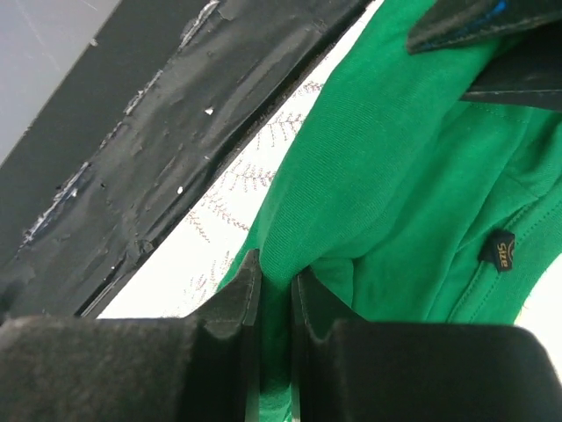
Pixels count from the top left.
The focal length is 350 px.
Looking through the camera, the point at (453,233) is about 158 millimeters away.
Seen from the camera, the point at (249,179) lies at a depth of 199 millimeters.
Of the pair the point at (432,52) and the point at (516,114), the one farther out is the point at (516,114).
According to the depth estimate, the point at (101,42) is 224 millimeters from the camera.
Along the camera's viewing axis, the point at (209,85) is 206 millimeters out.
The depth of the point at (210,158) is 208 millimeters.
